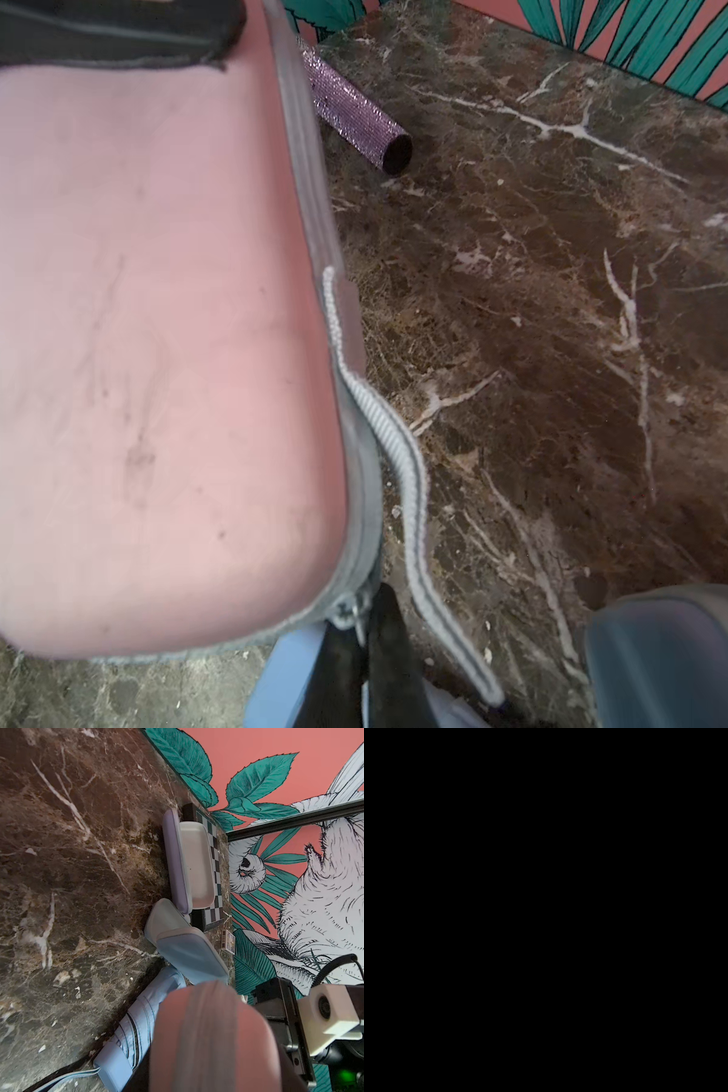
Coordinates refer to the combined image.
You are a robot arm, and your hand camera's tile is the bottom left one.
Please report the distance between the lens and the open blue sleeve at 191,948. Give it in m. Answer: 0.305
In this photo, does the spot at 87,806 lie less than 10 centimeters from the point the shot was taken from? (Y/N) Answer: N
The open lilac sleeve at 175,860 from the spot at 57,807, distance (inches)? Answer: 6.8
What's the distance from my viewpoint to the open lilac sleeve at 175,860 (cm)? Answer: 35.8
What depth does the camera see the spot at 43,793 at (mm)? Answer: 232
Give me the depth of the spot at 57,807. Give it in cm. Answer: 24.3
